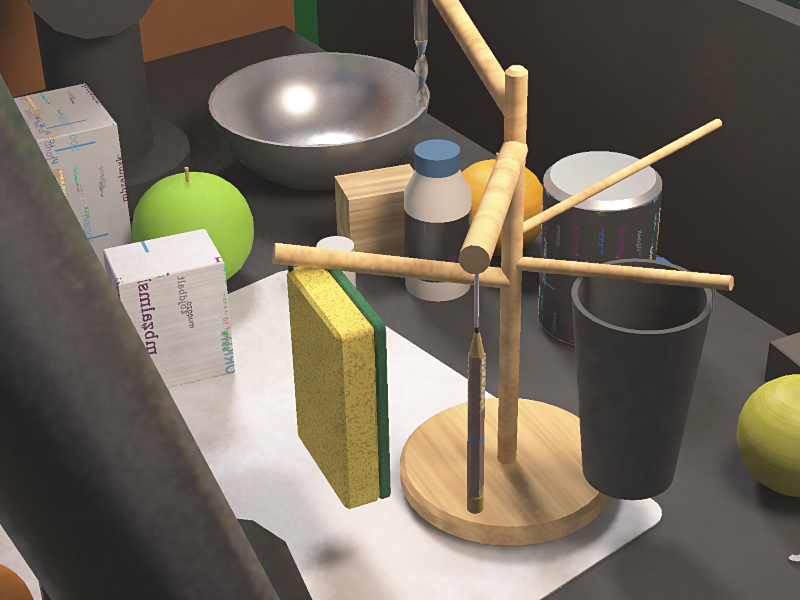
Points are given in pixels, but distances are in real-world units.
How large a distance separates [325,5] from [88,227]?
53.2 centimetres

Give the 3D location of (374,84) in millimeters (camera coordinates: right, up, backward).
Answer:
(-21, 175, -1218)

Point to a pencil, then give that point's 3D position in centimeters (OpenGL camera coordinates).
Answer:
(476, 424), at (3.4, -5.6, -66.8)

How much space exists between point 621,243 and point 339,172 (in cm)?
26.6

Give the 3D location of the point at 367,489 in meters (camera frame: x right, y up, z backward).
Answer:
(-0.017, -0.098, -0.770)

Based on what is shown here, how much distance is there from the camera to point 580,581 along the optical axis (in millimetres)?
788

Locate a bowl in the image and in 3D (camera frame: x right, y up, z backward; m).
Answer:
[317,116], at (-0.068, 0.151, -1.227)

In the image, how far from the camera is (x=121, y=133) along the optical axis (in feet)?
3.634

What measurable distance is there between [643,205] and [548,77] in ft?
0.995

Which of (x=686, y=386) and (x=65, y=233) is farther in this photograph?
(x=686, y=386)

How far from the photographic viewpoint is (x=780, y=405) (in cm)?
81.4

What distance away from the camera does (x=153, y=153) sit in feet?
3.729

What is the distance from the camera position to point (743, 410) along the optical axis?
32.94 inches

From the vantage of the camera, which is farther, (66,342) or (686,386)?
(686,386)

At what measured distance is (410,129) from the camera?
3.668ft

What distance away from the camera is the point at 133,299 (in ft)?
2.939

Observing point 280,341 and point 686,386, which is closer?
point 686,386

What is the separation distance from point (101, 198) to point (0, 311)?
1.942 feet

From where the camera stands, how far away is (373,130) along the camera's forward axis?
121.2 cm
